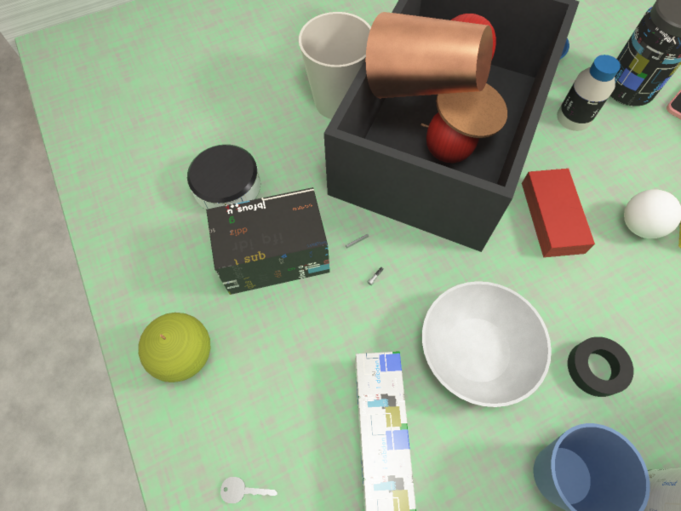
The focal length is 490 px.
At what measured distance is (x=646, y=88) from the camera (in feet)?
2.098

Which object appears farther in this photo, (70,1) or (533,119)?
(70,1)

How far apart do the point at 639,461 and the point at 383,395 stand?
223 millimetres

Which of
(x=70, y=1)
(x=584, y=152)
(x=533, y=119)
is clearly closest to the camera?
(x=533, y=119)

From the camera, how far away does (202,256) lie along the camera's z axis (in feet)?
1.925

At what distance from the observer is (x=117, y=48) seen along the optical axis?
73.1 cm

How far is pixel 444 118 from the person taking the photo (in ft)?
1.876

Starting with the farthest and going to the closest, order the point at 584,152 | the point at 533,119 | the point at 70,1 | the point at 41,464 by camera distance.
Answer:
the point at 41,464
the point at 70,1
the point at 584,152
the point at 533,119

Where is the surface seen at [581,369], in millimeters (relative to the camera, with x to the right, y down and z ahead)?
(248, 117, 508)

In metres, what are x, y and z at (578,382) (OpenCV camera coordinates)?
(0.247, 0.132, 0.514)

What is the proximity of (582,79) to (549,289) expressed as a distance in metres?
0.263

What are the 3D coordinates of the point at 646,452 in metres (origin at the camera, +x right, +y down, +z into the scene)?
(0.304, 0.196, 0.492)

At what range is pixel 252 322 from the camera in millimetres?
552

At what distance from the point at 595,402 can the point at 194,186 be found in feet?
1.646

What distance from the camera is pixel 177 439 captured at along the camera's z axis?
19.71 inches

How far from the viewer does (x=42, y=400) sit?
4.095 ft

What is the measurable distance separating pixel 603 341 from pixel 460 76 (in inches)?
12.35

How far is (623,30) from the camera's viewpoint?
738mm

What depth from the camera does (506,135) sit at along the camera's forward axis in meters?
0.654

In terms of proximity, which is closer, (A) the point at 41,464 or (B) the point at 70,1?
(B) the point at 70,1

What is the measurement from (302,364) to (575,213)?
1.176 feet

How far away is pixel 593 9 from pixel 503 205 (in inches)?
18.78

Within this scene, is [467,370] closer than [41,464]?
Yes
